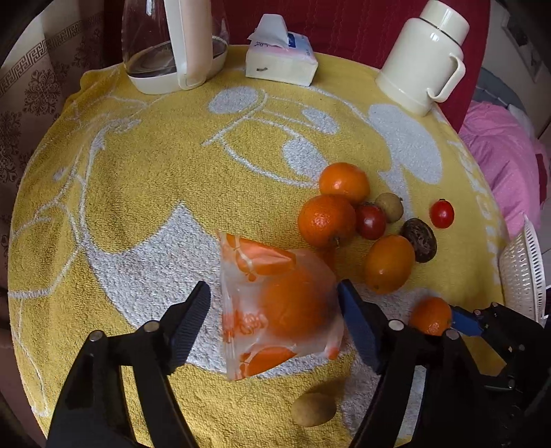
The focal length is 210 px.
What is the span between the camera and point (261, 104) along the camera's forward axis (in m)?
0.209

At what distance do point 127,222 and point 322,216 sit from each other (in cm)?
14.4

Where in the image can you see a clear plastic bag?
[286,303]

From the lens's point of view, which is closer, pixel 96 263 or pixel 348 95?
pixel 96 263

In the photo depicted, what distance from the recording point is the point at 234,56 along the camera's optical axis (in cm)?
25.7

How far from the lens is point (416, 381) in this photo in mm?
117

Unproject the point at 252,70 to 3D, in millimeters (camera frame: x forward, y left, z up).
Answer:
(224, 28, 209)

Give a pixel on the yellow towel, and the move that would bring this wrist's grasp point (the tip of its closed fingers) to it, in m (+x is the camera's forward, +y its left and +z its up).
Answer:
(137, 193), offset (0.016, 0.111, 0.063)

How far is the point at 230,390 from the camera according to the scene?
0.347ft

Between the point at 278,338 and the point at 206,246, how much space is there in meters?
0.086

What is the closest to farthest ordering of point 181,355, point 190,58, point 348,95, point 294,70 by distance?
point 181,355
point 190,58
point 294,70
point 348,95

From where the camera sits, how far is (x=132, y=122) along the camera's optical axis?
17.5 centimetres

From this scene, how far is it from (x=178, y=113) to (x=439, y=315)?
1.002 ft

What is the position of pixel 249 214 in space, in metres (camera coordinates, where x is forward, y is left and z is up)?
(0.157, 0.018, 0.010)

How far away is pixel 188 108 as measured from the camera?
19.4 cm

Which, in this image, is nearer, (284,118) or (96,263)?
(96,263)

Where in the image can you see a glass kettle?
(175,45)

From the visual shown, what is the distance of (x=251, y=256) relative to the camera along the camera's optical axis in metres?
0.097

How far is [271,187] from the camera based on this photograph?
169 millimetres

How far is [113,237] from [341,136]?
236mm
